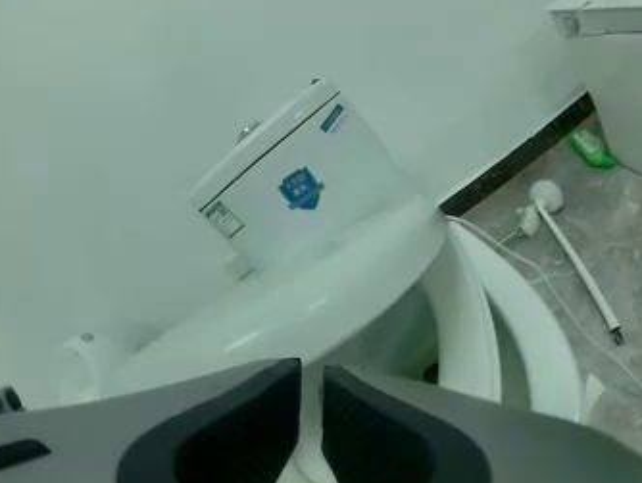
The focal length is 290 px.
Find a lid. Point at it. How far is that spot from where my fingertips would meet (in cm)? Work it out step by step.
Where the fingertips would meet: pixel (300, 358), depth: about 10.7 cm
Lid: pixel (271, 131), depth: about 46.3 cm
Forward = object depth - fingertip depth = 46.3 - 10.7 = 35.6 cm
Right of the fingertips: about -7.0 cm
Down from the fingertips: about -20.1 cm
Straight-line distance = sqrt(forward^2 + right^2 + down^2) = sqrt(35.6^2 + (-7.0)^2 + (-20.1)^2) = 41.5 cm
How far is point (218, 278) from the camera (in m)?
1.038
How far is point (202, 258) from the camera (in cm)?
100.3
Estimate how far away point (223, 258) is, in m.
1.009
